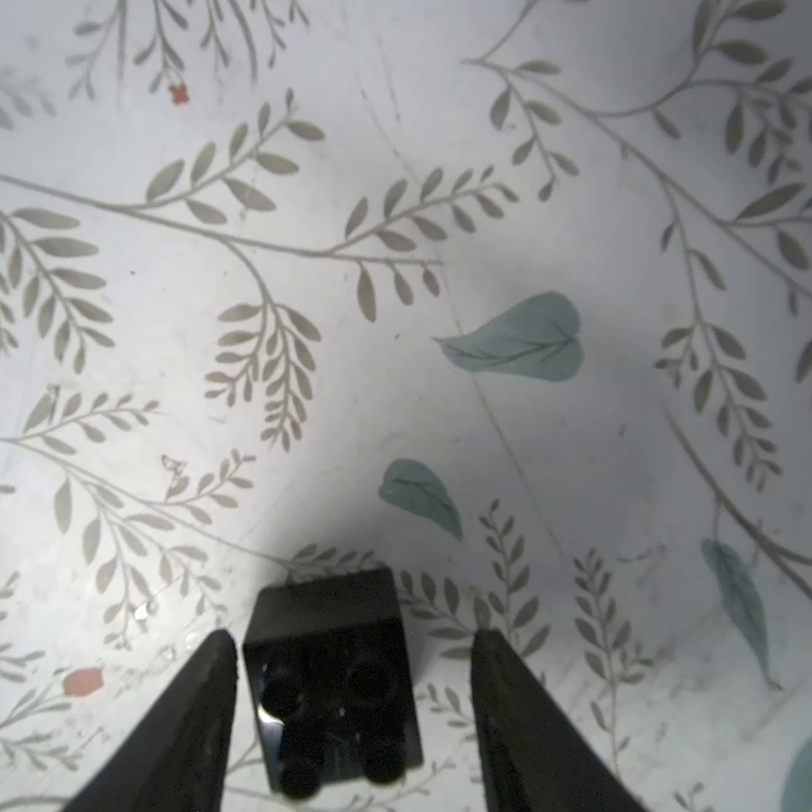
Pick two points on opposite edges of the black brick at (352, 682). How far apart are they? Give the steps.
Physical span ≈ 3.1 cm
Opposite edges: (252, 699), (411, 673)
Span in the image = sqrt((411 - 252)^2 + (699 - 673)^2) = 161 px
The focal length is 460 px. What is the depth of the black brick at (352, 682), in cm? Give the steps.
Distance = focal length * physical span / span in the image = 460 * 3.1 / 161 = 8.9 cm
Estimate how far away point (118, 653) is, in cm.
10.6
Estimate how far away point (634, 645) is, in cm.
11.0
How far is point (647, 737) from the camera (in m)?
0.113
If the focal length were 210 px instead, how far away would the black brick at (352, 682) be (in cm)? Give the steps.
Distance = focal length * physical span / span in the image = 210 * 3.1 / 161 = 4.0 cm
